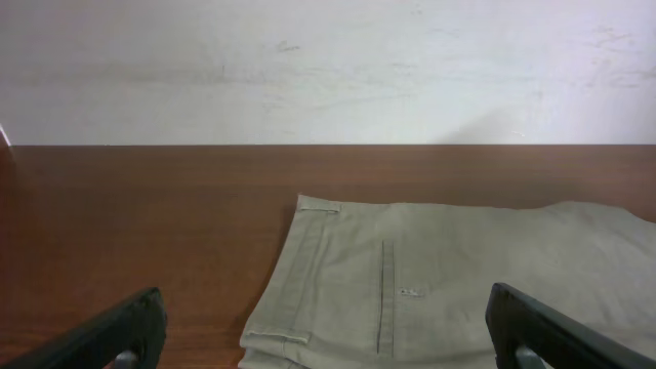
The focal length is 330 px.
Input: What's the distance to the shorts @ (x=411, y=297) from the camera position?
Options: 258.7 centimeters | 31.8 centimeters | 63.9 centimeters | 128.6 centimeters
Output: 31.8 centimeters
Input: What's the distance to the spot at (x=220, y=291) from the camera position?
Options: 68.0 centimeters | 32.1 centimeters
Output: 32.1 centimeters
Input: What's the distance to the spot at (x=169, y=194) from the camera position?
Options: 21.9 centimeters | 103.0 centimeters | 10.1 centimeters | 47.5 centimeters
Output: 47.5 centimeters
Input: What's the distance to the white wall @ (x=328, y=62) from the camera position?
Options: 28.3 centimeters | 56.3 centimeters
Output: 56.3 centimeters
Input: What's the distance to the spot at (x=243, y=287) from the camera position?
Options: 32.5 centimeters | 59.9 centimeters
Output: 32.5 centimeters
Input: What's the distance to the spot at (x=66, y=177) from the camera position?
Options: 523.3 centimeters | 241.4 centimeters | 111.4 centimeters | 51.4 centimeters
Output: 51.4 centimeters
